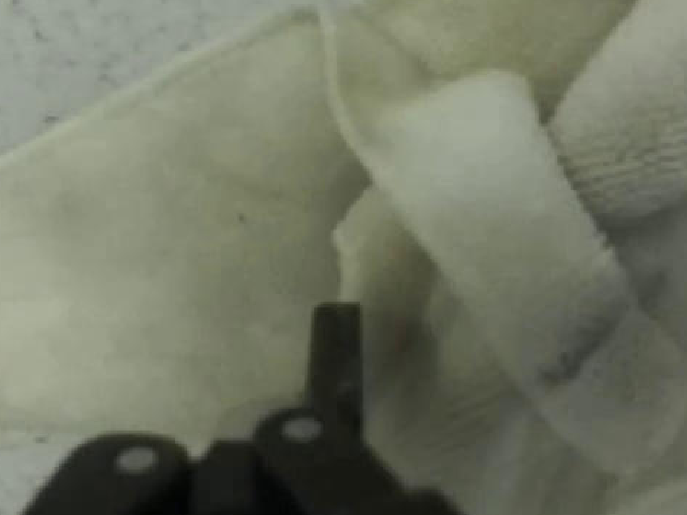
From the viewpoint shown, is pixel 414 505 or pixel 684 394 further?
pixel 684 394

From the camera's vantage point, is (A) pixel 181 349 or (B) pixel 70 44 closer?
(B) pixel 70 44

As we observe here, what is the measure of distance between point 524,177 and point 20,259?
0.351ft

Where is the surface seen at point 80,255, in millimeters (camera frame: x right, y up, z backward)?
(-54, 1, -216)

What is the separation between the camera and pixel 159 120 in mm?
203

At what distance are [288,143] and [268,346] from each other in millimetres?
48

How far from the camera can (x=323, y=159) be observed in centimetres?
21.1

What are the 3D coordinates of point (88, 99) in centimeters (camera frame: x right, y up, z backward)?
(-4.8, 3.0, -20.0)

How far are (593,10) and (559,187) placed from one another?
0.049 meters

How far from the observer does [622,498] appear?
260 mm

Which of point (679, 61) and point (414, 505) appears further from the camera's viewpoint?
point (679, 61)

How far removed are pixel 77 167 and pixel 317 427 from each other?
102mm

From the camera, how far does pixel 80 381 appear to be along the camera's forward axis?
0.232 metres

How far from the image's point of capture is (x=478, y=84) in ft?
0.567

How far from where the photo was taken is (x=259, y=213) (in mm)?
216

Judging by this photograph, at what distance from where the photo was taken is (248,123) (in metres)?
0.206

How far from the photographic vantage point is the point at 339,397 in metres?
0.134
